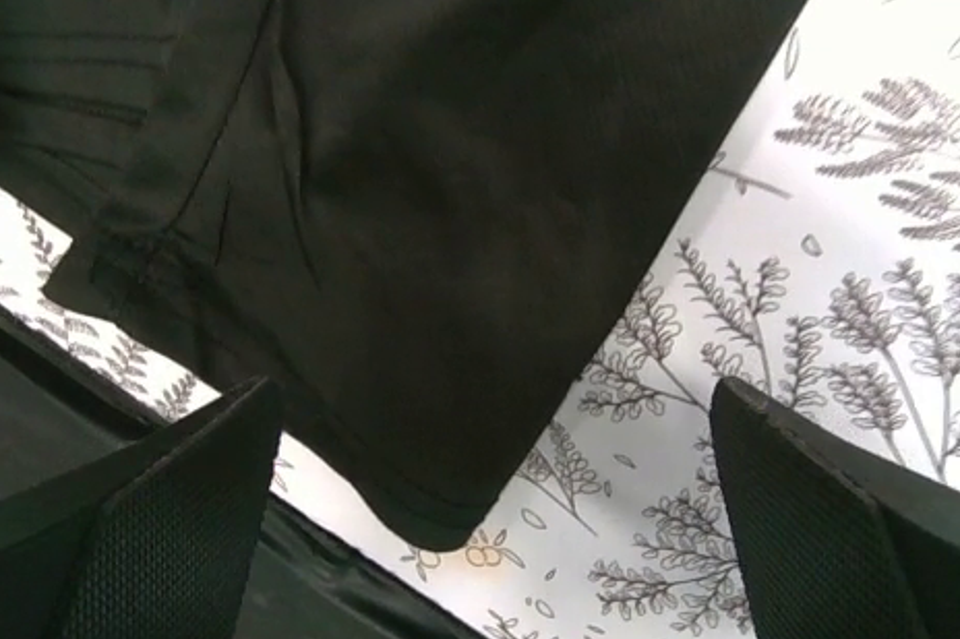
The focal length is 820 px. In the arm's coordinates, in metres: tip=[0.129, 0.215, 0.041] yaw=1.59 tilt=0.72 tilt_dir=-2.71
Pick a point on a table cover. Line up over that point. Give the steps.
Table cover: pixel (917, 242)
Going straight down, the gripper lands at: (540, 352)
Gap right in the image ≈ 0.072 m
Gap up in the image ≈ 0.028 m
Image right, in the arm's axes = (cos(yaw), sin(yaw)) = (cos(1.59), sin(1.59)) = (-0.019, 1.000)
Image up, in the arm's axes = (-sin(yaw), cos(yaw)) = (-1.000, -0.019)
Move = gap right * image right + gap up * image up = 0.072 * (-0.019, 1.000) + 0.028 * (-1.000, -0.019) = (-0.029, 0.071) m
Target = tip + move = (0.129, 0.215) + (-0.029, 0.071) = (0.100, 0.286) m
Distance to move = sqrt((-0.029)^2 + 0.071^2) = 0.077 m
Lined up to begin with (within 0.02 m)? 0.077 >= 0.02, so no
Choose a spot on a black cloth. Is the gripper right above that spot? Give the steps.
Black cloth: pixel (369, 75)
Going straight down, the gripper lands at: (540, 352)
Gap right in the image ≈ -0.038 m
Gap up in the image ≈ 0.059 m
Image right, in the arm's axes = (cos(yaw), sin(yaw)) = (cos(1.59), sin(1.59)) = (-0.019, 1.000)
Image up, in the arm's axes = (-sin(yaw), cos(yaw)) = (-1.000, -0.019)
Move = gap right * image right + gap up * image up = -0.038 * (-0.019, 1.000) + 0.059 * (-1.000, -0.019) = (-0.058, -0.039) m
Target = tip + move = (0.129, 0.215) + (-0.058, -0.039) = (0.071, 0.176) m
Distance to move = sqrt((-0.058)^2 + (-0.039)^2) = 0.070 m
Lined up (within 0.02 m)? 0.070 >= 0.02, so no
